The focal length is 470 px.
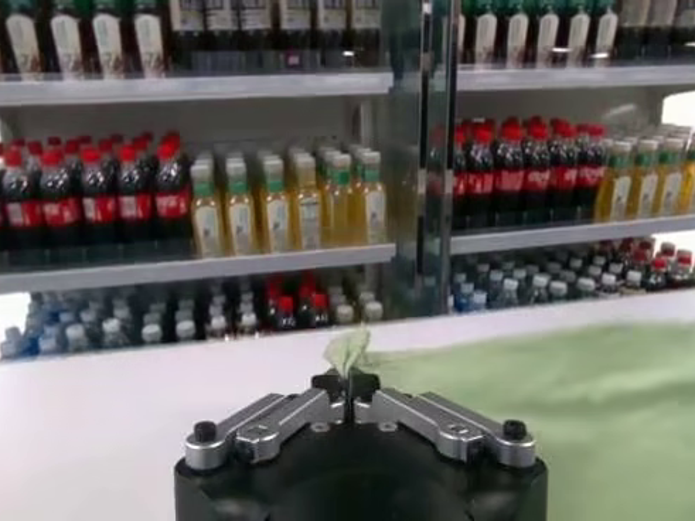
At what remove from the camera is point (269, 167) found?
974 millimetres

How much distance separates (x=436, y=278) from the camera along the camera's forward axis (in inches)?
38.66

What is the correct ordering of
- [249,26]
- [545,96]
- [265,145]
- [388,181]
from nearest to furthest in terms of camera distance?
1. [249,26]
2. [388,181]
3. [265,145]
4. [545,96]

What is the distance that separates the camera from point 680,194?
1241 mm

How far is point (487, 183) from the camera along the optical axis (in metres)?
1.096

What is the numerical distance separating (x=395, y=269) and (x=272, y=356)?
2.254 ft

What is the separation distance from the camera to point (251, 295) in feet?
3.796

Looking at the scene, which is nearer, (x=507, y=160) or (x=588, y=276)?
(x=507, y=160)

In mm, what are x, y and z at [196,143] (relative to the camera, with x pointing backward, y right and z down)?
(-1222, -405, -310)

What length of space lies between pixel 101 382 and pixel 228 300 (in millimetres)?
759

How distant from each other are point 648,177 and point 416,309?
26.83 inches

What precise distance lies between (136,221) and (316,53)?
1.657ft

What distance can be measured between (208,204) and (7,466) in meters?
0.701

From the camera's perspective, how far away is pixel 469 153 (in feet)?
3.557

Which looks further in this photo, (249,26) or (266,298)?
(266,298)

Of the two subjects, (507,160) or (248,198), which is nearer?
(248,198)

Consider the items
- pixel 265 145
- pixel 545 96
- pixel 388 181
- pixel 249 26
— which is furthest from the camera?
pixel 545 96

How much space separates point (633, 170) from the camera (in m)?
1.188

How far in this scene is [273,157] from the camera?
1.010 m

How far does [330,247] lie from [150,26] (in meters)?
0.561

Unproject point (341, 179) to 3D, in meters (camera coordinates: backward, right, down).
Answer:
(-1.017, -0.014, -0.176)

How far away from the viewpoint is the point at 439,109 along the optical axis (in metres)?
0.890

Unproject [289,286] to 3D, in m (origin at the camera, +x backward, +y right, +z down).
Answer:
(-1.151, -0.146, 0.065)
